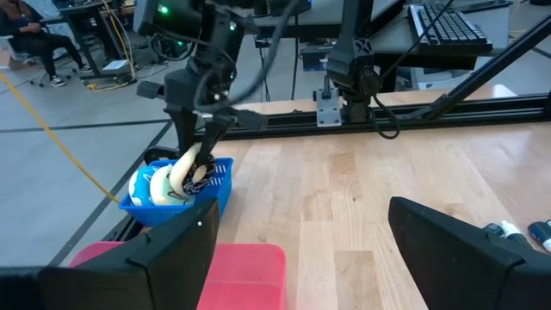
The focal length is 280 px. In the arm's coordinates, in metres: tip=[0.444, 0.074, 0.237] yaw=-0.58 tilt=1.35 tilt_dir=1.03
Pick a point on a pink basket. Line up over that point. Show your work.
Pink basket: pixel (245, 278)
Going straight down, the gripper lands: below the picture
Error right in the picture ~ -0.084 m
Error up in the picture ~ 0.127 m
Picture right, in the arm's axes = (cos(yaw), sin(yaw)) = (cos(-0.58), sin(-0.58)) = (0.836, -0.548)
Picture up, in the arm's axes = (-sin(yaw), cos(yaw)) = (0.548, 0.836)
Move = error right * picture right + error up * picture up = -0.084 * (0.836, -0.548) + 0.127 * (0.548, 0.836) = (-0.001, 0.152) m
New position = tip + move = (0.444, 0.074) + (-0.001, 0.152) = (0.443, 0.226) m
Length of the move = sqrt((-0.001)**2 + 0.152**2) = 0.152 m
Lined up before the move (within 0.02 m)? 0.152 >= 0.02, so no
